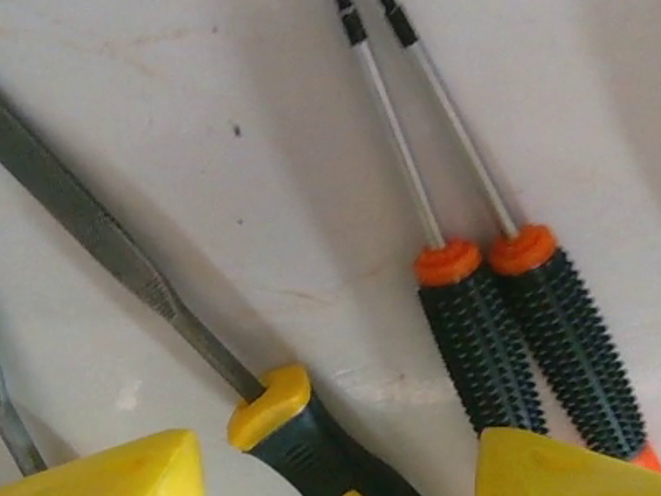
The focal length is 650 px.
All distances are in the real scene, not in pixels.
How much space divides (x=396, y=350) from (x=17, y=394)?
0.223 feet

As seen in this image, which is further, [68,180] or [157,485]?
[68,180]

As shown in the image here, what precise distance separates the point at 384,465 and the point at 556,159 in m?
0.06

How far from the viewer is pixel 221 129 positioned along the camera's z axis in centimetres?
10.2

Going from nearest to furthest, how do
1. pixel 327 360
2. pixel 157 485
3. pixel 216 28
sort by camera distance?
pixel 157 485 → pixel 216 28 → pixel 327 360

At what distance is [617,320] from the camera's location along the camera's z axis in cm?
11.8

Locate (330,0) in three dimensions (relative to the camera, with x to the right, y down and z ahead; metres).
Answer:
(0.000, -0.037, 0.096)

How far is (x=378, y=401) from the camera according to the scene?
0.12 meters

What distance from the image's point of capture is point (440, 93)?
101 mm

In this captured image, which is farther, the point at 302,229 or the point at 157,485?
the point at 302,229

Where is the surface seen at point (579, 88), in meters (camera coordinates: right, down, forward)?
(0.040, -0.026, 0.102)

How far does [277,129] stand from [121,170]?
2.6cm

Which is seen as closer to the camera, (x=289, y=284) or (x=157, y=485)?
(x=157, y=485)

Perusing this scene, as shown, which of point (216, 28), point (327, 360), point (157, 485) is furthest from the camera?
point (327, 360)

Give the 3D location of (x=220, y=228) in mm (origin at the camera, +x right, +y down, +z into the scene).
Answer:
(-18, -3, 107)

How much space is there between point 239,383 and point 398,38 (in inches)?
2.50

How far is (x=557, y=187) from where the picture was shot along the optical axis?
108mm

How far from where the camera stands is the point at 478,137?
0.10 meters

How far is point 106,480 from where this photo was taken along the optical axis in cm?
7.7

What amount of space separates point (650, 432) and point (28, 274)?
0.12 metres

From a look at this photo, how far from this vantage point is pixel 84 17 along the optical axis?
0.310ft

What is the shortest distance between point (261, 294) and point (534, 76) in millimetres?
57

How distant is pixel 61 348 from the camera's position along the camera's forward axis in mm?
113
